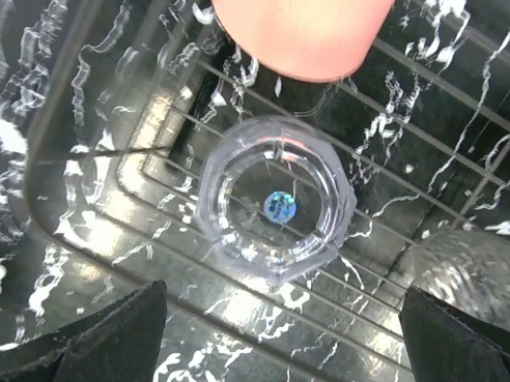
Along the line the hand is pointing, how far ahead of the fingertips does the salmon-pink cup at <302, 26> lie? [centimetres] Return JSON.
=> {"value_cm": 10.2}
